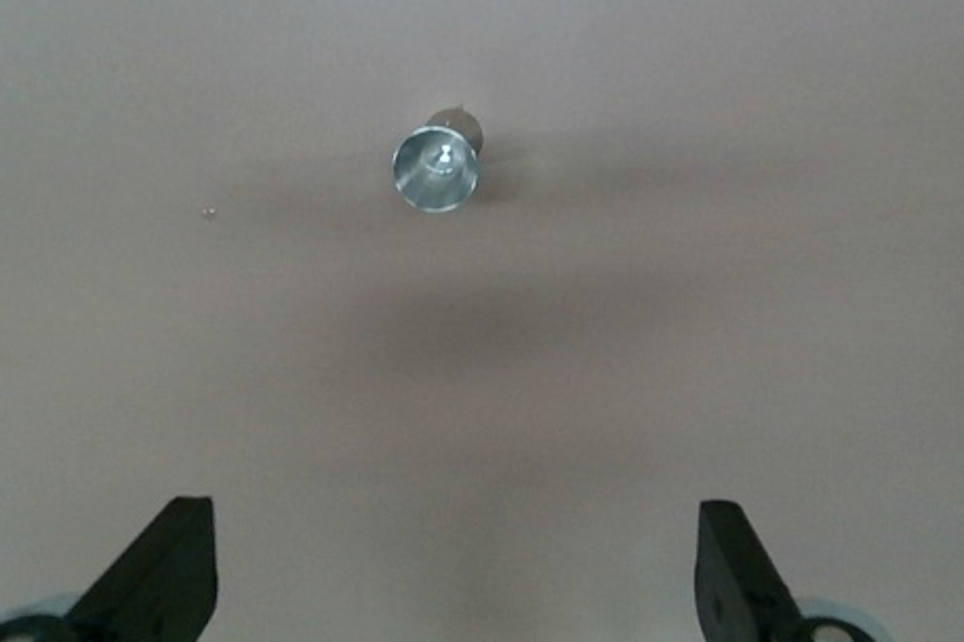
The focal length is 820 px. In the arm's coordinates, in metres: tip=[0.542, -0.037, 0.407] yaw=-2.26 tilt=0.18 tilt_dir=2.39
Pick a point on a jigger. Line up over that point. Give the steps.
Jigger: pixel (438, 165)
Where the gripper would land: (503, 138)
Error right in the picture: about -0.034 m
Error up in the picture: about 0.004 m
Picture right, in the arm's axes = (cos(yaw), sin(yaw)) = (cos(-2.26), sin(-2.26)) = (-0.636, -0.772)
Picture up, in the arm's axes = (-sin(yaw), cos(yaw)) = (0.772, -0.636)
Move = error right * picture right + error up * picture up = -0.034 * (-0.636, -0.772) + 0.004 * (0.772, -0.636) = (0.025, 0.024) m
Goal = tip + move = (0.542, -0.037) + (0.025, 0.024) = (0.567, -0.013) m
Length of the move = sqrt(0.025^2 + 0.024^2) = 0.035 m
Already lined up (within 0.02 m)? 0.035 >= 0.02, so no
